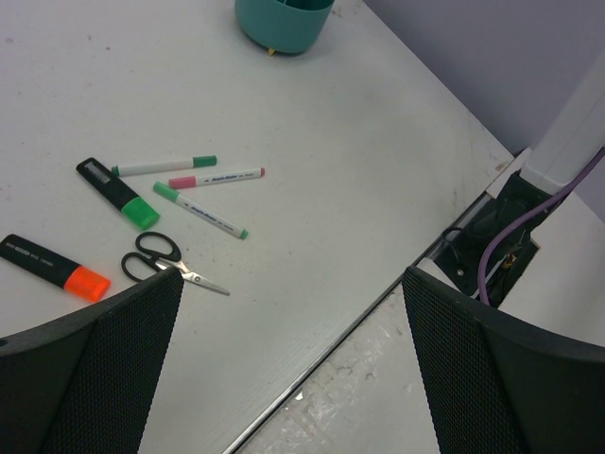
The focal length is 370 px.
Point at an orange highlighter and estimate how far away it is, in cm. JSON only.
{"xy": [61, 271], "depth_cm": 34.8}
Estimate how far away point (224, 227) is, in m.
0.436
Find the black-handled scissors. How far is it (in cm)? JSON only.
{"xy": [158, 260], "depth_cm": 39.8}
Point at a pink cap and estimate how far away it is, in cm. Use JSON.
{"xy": [187, 182], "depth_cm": 44.2}
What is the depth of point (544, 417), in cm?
6.4
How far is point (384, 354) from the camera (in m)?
0.436
